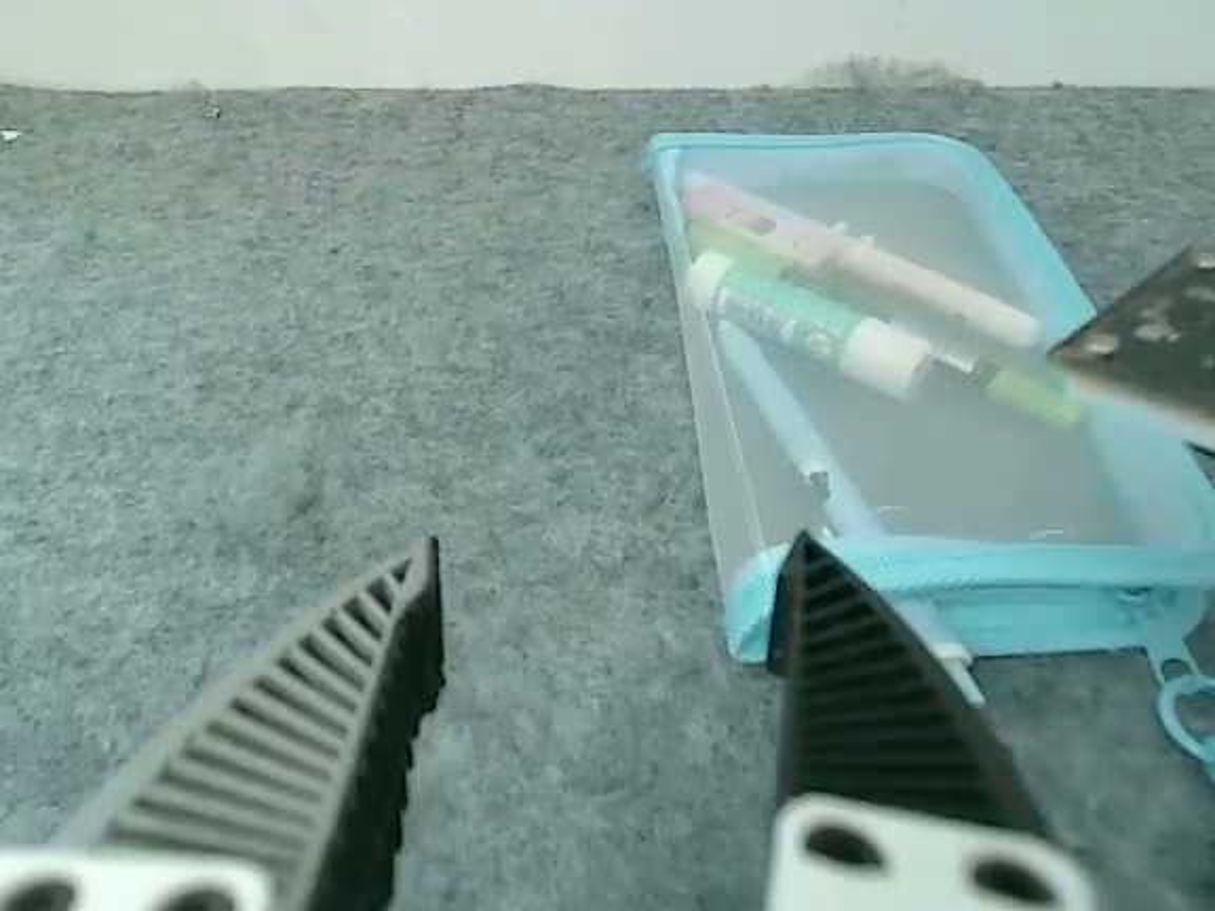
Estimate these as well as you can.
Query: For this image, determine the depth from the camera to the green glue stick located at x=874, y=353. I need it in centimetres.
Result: Roughly 28.4 centimetres
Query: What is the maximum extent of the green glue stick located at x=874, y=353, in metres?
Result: Roughly 0.080 metres
